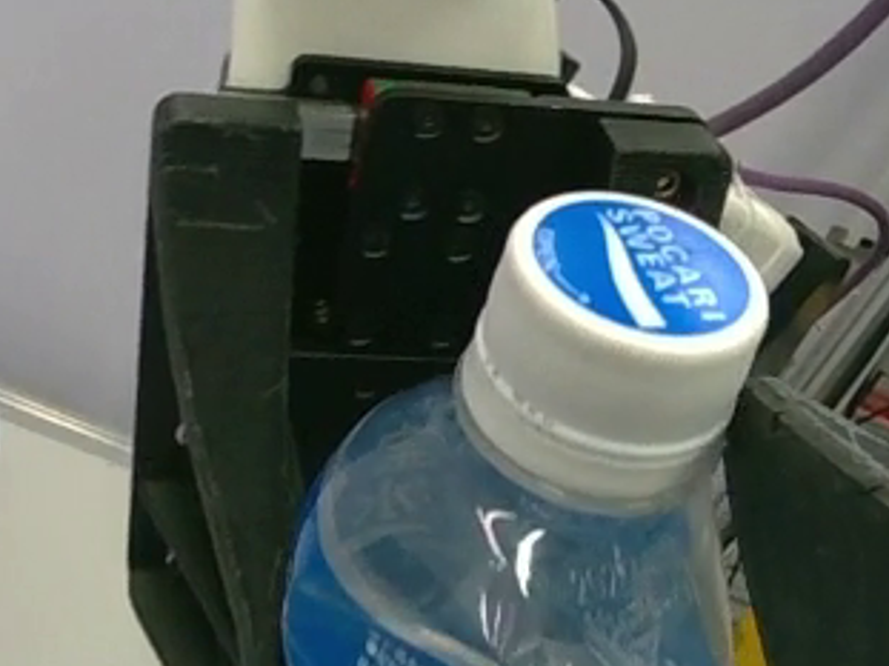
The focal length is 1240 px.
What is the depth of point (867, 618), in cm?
10.5
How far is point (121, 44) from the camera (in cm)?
83.1
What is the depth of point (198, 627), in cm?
21.7
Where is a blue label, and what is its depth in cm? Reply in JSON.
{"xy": [633, 261], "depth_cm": 13.4}
